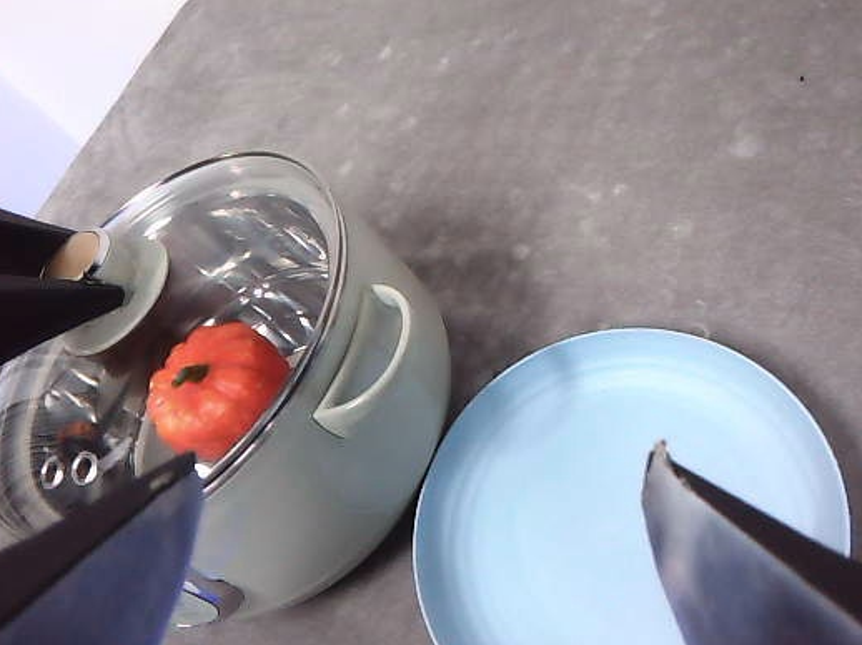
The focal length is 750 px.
Operator: Seen in the photo, is the steamer seen at [360, 461] positioned left or right of the orange pumpkin seen at [215, 391]?
A. right B. left
Robot: A
Operator: Say whether the orange pumpkin seen at [215, 391] appears up or down from the plate seen at [629, 494] in the image.
A. up B. down
Robot: A
Operator: Which horizontal direction in the frame leads the orange pumpkin seen at [215, 391] to the plate seen at [629, 494]?
A. right B. left
Robot: A
